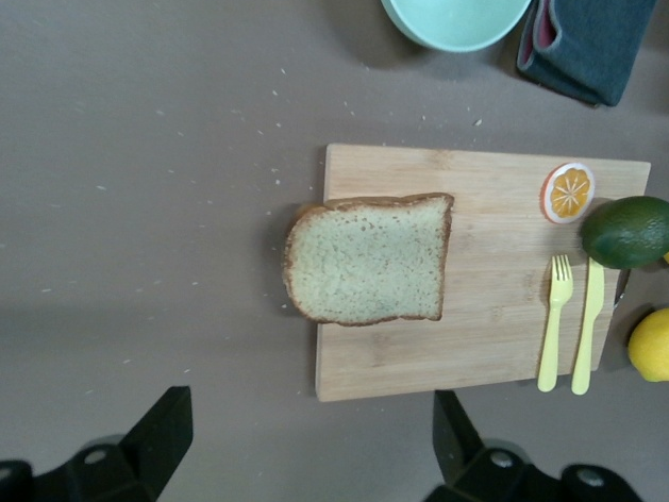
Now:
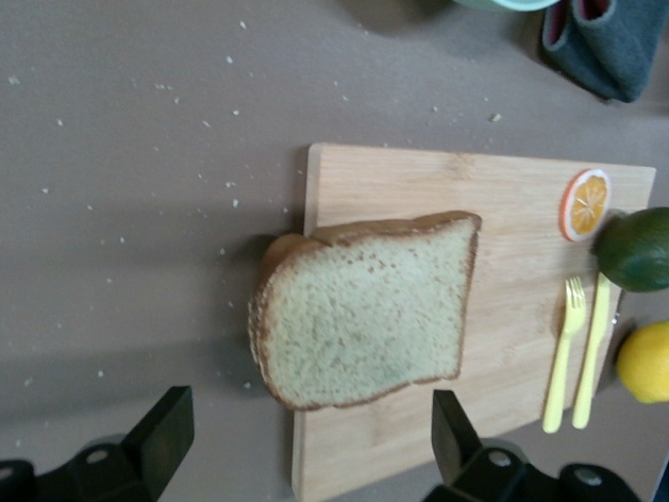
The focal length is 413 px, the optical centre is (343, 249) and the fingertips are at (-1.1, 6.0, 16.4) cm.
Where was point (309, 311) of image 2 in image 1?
[319, 253]
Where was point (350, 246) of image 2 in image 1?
[347, 211]
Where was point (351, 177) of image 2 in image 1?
[352, 166]
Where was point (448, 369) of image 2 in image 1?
[430, 311]
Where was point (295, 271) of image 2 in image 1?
[309, 225]
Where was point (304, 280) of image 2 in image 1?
[315, 231]
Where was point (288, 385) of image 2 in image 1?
[305, 302]
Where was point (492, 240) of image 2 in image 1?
[474, 217]
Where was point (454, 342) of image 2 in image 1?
[435, 291]
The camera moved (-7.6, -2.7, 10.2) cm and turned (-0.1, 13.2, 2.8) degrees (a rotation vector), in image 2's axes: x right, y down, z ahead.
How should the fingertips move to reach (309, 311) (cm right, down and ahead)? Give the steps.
In image 1: (319, 253)
Lens distortion: small
Corrected for the turn = (319, 253) rotated by (0.1, -13.2, -2.8) degrees = (221, 256)
Parallax in x = 221 − 309 = -88 px
Pixels from centre = 221 − 343 = -122 px
Depth = (focal length × move right − pixels from centre × move ahead) ÷ parallax = (413 × (-7.6) − (-122) × 10.2) ÷ (-88) = (-3138.8 − (-1244.4)) ÷ (-88) = -1894.4 ÷ (-88) = 21.5 cm
Right of the camera = (x − centre x) × depth ÷ focal length = (309 − 343) × 21.5 ÷ 413 = -1.8 cm
Down from the camera = (y − centre y) × depth ÷ focal length = (311 − 249) × 21.5 ÷ 413 = 3.2 cm
From the fingertips = (right, down, depth) − fingertips = (-1.8, 3.2, 21.5) − (-1.1, 6.0, 16.4) = (-0.7, -2.8, 5.1) cm
Between the fingers? no
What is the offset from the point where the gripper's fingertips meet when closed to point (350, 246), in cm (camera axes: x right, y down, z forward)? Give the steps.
In image 1: (347, 211)
Lens distortion: small
Corrected for the turn = (347, 211) rotated by (0.1, -13.2, -2.8) degrees = (248, 212)
Parallax in x = 248 − 350 = -102 px
Pixels from centre = 248 − 343 = -95 px
Depth = (focal length × move right − pixels from centre × move ahead) ÷ parallax = (413 × (-7.6) − (-95) × 10.2) ÷ (-102) = (-3138.8 − (-969)) ÷ (-102) = -2169.8 ÷ (-102) = 21.3 cm
Right of the camera = (x − centre x) × depth ÷ focal length = (350 − 343) × 21.3 ÷ 413 = 0.4 cm
Down from the camera = (y − centre y) × depth ÷ focal length = (246 − 249) × 21.3 ÷ 413 = -0.2 cm
From the fingertips = (right, down, depth) − fingertips = (0.4, -0.2, 21.3) − (-1.1, 6.0, 16.4) = (1.5, -6.2, 4.9) cm
Between the fingers? no
